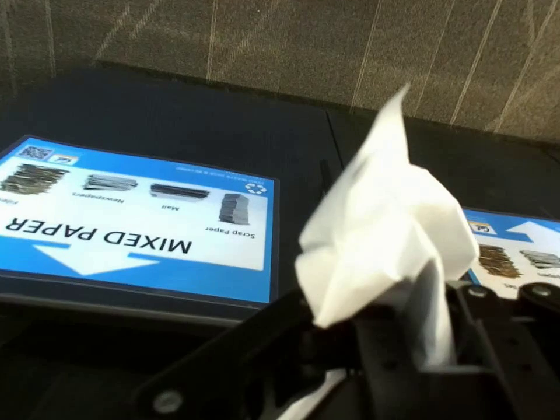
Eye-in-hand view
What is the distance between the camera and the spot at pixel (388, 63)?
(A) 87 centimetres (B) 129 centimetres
(A)
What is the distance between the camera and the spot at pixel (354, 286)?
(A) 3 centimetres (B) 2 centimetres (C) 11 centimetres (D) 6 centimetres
(C)
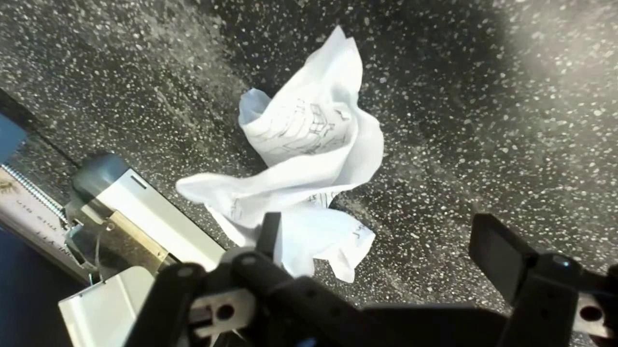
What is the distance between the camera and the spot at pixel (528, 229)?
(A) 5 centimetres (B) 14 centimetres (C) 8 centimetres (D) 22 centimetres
(D)
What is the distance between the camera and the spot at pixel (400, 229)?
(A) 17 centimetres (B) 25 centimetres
(B)
